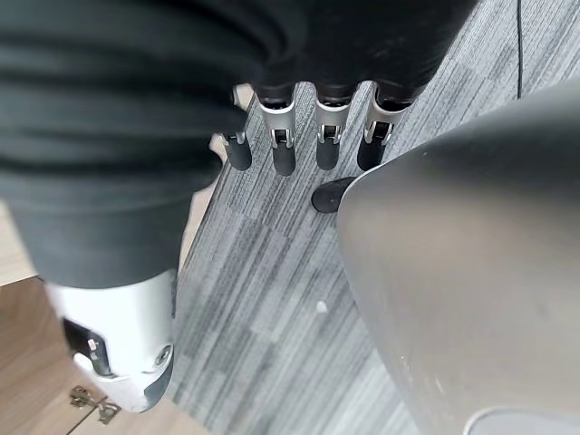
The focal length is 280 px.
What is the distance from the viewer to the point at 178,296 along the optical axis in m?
0.67

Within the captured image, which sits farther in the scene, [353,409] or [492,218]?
[353,409]

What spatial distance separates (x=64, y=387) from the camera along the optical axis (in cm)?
52.4

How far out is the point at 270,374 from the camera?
2.287ft

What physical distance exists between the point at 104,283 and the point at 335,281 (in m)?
0.60

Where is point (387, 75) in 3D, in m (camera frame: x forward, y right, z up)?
(0.083, 0.033, 0.045)

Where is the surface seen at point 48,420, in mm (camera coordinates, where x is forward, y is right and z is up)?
(489, -395, -329)

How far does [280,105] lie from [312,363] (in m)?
0.67

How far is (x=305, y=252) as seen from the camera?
0.62 metres

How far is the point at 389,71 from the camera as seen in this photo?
8.1cm

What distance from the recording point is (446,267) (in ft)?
0.33

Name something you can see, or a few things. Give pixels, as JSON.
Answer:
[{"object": "grey carpet", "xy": [273, 299]}]

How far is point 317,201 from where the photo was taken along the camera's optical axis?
1.935ft

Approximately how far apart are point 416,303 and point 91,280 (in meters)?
0.11

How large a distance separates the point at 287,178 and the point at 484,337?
20.64 inches

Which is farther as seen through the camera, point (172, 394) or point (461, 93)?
point (172, 394)

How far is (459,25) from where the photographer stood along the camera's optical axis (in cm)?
7.1

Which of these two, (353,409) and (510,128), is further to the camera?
(353,409)
